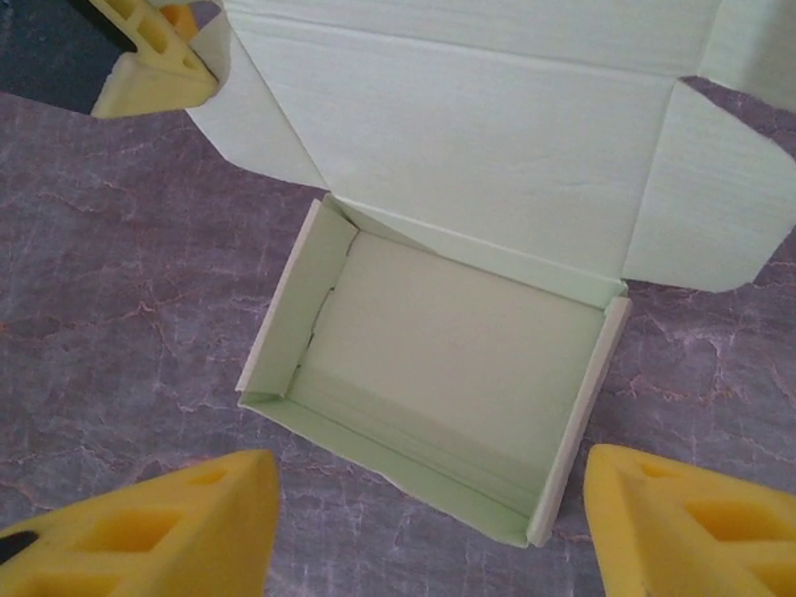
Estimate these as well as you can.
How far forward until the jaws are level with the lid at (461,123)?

9.1 cm

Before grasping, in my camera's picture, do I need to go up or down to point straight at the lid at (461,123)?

up

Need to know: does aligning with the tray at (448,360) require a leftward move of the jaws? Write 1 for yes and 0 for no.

0

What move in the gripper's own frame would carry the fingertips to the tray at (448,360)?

right: 1.0 cm, down: 7.6 cm, forward: 14.2 cm

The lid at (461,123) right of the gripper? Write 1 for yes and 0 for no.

1

